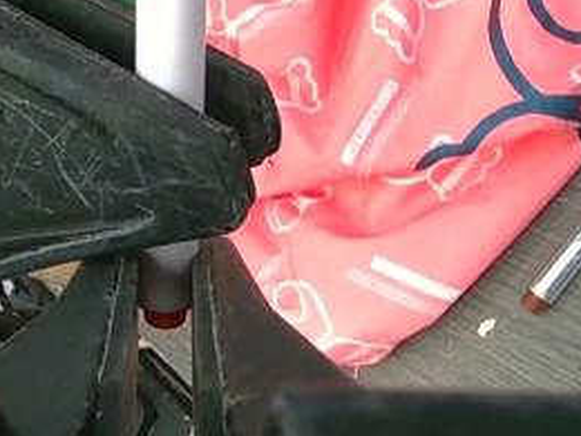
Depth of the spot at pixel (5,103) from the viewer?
4.5 in

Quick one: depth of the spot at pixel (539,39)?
14.3 in

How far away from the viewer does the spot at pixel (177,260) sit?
5.1 in

